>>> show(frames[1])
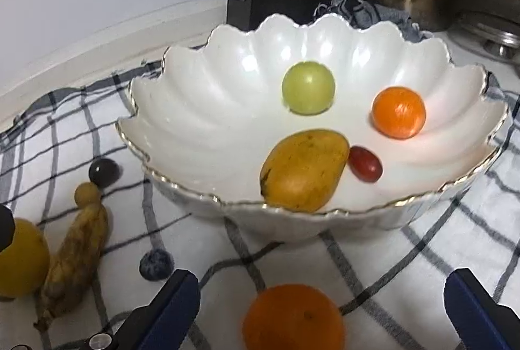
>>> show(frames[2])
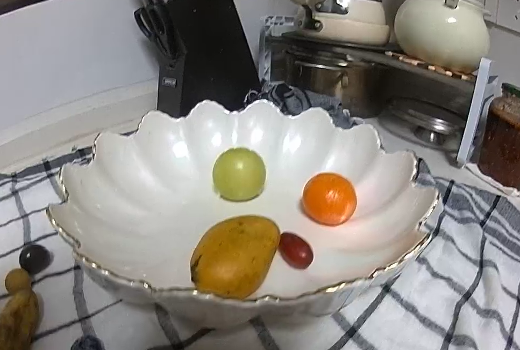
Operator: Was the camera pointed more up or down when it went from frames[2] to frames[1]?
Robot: down
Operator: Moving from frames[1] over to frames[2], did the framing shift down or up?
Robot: up
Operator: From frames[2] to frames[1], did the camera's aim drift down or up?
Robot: down
